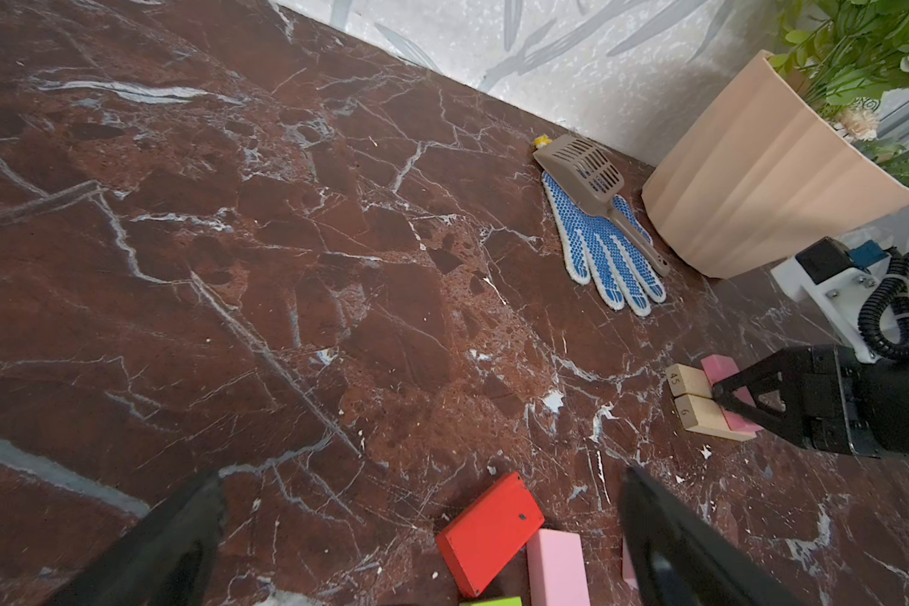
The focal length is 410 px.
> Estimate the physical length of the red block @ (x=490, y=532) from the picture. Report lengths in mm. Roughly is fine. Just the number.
61
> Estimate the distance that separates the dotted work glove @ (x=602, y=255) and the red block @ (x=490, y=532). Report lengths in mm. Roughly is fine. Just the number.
294
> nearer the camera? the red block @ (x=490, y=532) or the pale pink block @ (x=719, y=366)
red block
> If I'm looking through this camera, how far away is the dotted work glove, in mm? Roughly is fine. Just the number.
428
